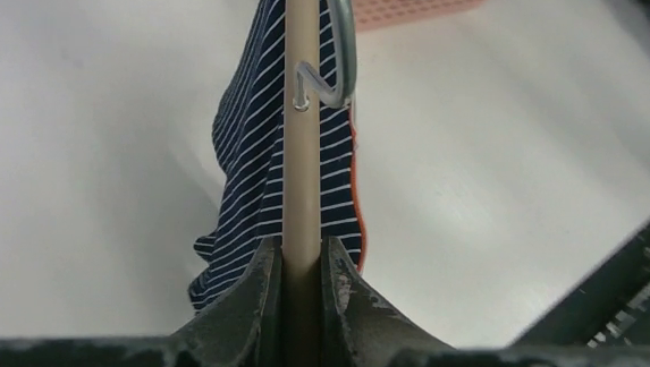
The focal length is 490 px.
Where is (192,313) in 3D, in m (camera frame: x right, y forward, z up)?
(-0.112, 0.407, -0.109)

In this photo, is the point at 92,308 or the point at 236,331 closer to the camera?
the point at 236,331

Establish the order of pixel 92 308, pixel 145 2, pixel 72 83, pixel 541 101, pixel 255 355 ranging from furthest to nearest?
pixel 541 101, pixel 145 2, pixel 72 83, pixel 92 308, pixel 255 355

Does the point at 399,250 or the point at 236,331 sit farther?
the point at 399,250

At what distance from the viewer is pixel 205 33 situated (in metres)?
0.498

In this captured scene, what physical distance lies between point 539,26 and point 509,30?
1.62 inches

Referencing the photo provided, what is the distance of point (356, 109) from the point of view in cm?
50.2

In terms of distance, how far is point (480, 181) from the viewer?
50.4 centimetres

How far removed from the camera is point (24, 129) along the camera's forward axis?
0.429m

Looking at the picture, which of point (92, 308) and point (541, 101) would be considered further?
point (541, 101)

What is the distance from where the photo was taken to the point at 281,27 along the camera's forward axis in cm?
15.3

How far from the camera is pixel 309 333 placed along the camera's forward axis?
0.080m

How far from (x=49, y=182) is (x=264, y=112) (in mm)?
333

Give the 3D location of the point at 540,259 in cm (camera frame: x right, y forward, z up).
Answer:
(21.2, 48.8, -7.5)

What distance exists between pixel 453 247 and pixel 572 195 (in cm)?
15.3

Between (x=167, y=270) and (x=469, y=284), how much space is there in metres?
0.275

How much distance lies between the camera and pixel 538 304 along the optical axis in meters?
0.472

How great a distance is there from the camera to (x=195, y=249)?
410 millimetres

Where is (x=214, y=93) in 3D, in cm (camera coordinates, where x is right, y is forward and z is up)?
(-10.9, 47.8, 8.9)

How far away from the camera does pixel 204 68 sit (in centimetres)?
48.5

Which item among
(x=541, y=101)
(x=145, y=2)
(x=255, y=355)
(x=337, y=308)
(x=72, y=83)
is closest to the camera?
(x=255, y=355)

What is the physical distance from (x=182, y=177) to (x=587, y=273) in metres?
0.405

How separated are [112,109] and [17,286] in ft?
0.569
